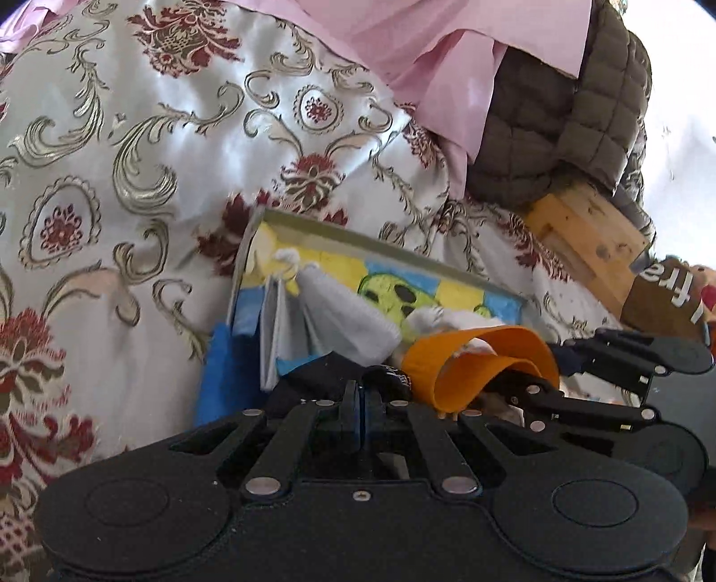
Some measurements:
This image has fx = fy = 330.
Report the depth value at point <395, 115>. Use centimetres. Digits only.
38.4
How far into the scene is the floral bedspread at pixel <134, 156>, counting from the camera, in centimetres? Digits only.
19.3
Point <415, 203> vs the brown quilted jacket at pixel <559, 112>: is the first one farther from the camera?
No
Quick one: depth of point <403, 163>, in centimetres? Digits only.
40.3
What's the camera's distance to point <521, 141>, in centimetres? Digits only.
51.4
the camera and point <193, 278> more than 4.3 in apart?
Yes
